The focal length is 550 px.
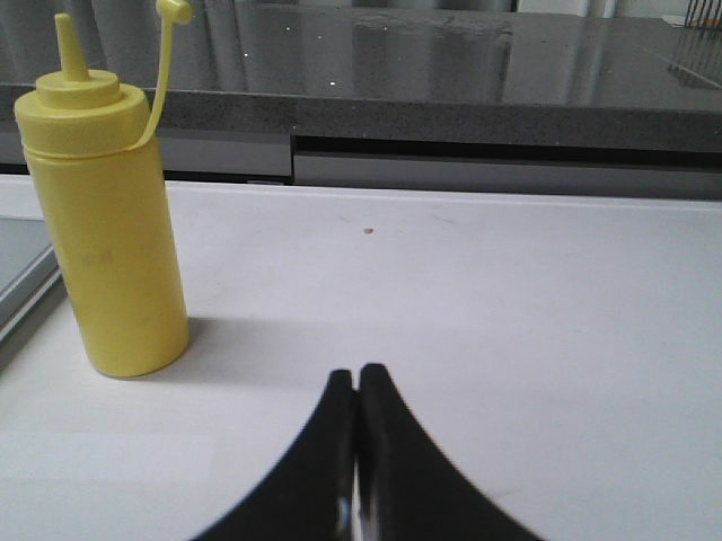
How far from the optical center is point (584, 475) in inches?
11.32

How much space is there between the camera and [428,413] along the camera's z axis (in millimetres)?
321

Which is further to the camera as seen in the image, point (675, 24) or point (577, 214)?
point (675, 24)

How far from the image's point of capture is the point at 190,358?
0.353 meters

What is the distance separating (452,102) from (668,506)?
37.3 centimetres

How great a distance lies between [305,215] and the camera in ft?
1.717

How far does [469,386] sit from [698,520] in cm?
12.8

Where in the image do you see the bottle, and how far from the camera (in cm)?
(111, 231), 28.5 cm

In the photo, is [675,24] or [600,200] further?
[675,24]

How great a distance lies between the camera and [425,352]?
36.5cm

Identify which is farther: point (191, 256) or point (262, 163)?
point (262, 163)

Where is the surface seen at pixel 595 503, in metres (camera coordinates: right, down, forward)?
(0.116, 0.120, 0.274)

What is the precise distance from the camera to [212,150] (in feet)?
1.889

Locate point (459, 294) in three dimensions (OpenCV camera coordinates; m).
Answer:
(0.078, 0.028, 0.422)

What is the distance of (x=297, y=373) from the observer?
0.345 metres

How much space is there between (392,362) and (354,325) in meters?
0.044

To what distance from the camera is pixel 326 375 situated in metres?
0.345

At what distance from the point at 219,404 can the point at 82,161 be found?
15.1 centimetres
